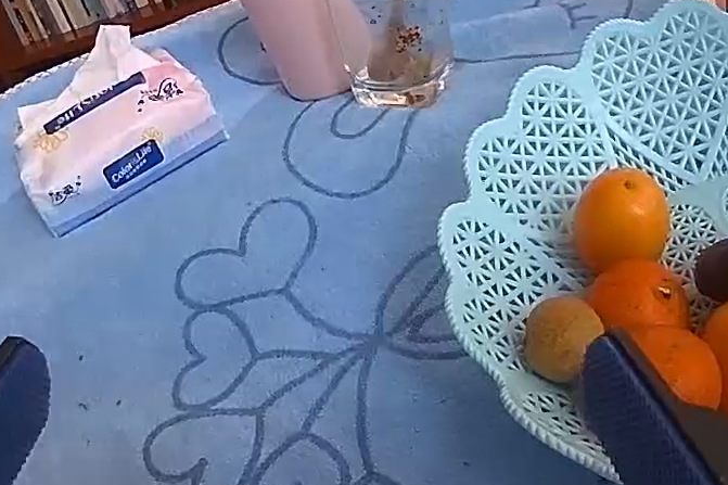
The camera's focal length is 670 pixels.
Operator: If you covered the left half of this photo with your hand, would most of the tissue pack still be visible?
Robot: No.
Operator: Suppose the image were accidentally flipped top-to-bottom. On which side of centre would the tissue pack then be, left or right?
Robot: Left.
